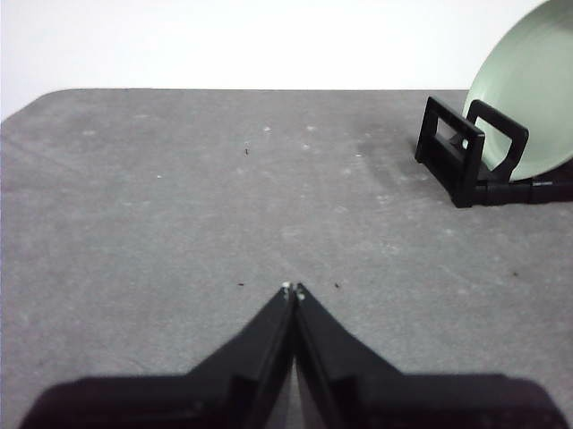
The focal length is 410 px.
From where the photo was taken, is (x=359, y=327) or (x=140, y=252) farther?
(x=140, y=252)

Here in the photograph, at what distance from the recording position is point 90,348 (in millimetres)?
260

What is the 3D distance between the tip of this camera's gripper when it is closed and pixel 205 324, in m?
0.165

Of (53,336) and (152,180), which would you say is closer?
(53,336)

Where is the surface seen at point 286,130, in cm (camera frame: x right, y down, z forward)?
(-0.9, -12.3, 58.3)

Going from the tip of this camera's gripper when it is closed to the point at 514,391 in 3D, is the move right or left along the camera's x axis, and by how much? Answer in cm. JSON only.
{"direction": "right", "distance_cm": 2.9}

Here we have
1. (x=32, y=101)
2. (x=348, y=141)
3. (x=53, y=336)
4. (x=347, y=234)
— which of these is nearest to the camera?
(x=53, y=336)

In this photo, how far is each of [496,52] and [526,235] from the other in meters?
0.236

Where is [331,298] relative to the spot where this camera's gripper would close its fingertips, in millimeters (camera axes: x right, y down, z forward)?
(29, 36, 171)

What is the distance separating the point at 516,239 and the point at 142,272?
1.081 ft

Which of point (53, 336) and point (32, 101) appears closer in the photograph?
point (53, 336)

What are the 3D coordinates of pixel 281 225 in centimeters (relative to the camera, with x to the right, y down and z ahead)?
(-1.1, 1.0, 38.0)

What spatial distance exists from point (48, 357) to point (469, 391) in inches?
10.73

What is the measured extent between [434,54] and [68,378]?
0.767 meters

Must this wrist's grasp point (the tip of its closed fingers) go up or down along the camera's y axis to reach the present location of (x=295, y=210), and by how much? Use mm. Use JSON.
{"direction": "up", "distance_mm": 32}

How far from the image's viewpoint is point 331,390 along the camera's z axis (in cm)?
7.2

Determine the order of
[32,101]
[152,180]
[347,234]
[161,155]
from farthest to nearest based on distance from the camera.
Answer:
[32,101]
[161,155]
[152,180]
[347,234]

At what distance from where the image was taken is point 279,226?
0.379 m

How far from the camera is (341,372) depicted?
79mm

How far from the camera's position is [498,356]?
0.266 m

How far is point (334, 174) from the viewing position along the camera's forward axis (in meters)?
0.472

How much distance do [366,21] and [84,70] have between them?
1.620ft

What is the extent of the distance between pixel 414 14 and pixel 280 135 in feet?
1.207

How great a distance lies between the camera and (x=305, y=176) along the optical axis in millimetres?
467

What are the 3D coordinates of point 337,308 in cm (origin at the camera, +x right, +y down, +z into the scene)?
(3.2, 6.8, 29.5)

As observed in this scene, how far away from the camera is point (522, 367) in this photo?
25.8 cm

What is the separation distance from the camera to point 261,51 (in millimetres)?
716
